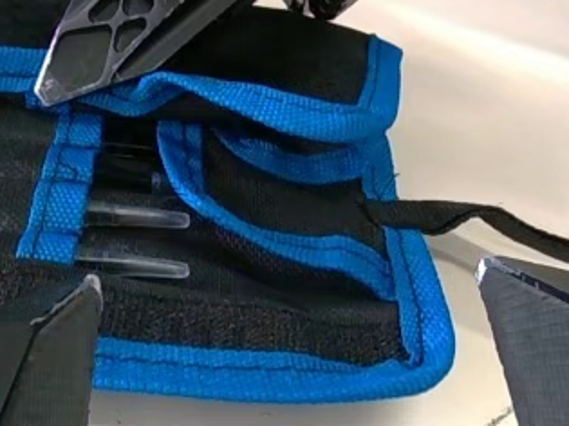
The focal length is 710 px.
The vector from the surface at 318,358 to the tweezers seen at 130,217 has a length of 5.5 cm.
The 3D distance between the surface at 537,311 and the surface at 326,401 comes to 7.5 cm.
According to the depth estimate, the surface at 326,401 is 15.5 cm from the camera.
